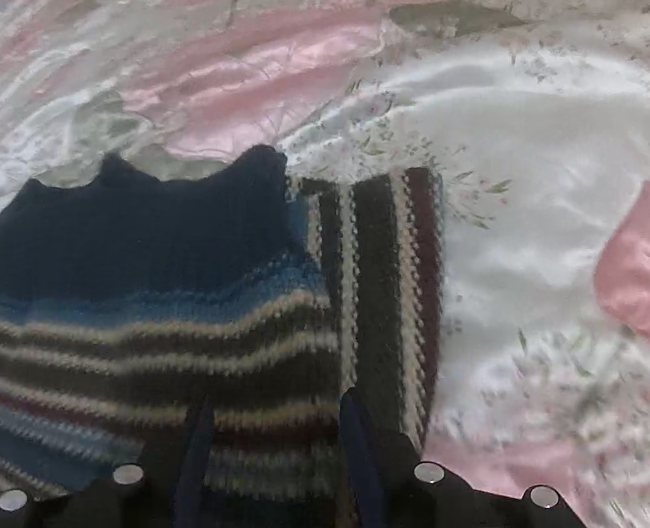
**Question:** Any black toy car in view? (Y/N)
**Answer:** N

**Question:** Find the sleeve. Give the pixel, then the depth in cm.
**Answer:** (392, 283), 16 cm

**Question:** Now find how far the point at (71, 330) is from the point at (376, 216). Give it in cm. Round it.
**Answer:** 19 cm

**Question:** How distant is the point at (563, 435) from the sweater @ (121, 327) in cm? Round it.
**Answer:** 22 cm

**Question:** I want to know how far the point at (163, 276) is from the point at (79, 353). Give it in cm. Round it.
**Answer:** 7 cm

